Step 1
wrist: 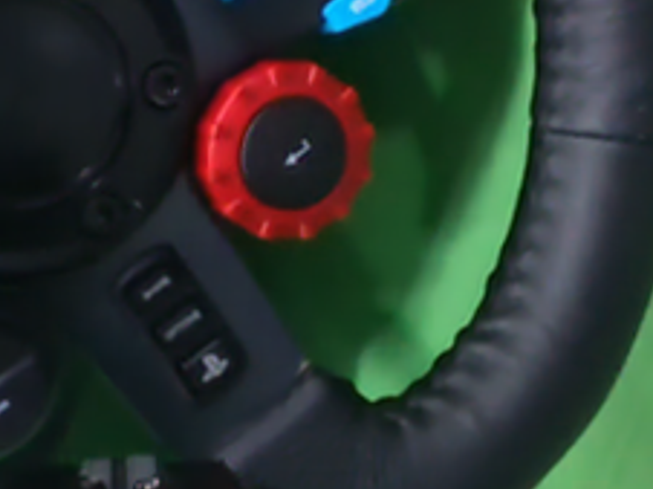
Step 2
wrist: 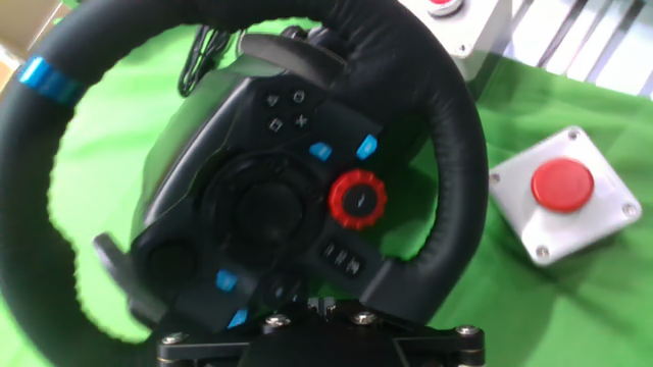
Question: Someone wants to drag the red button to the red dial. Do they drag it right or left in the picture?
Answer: left

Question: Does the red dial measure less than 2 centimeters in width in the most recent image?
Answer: nope

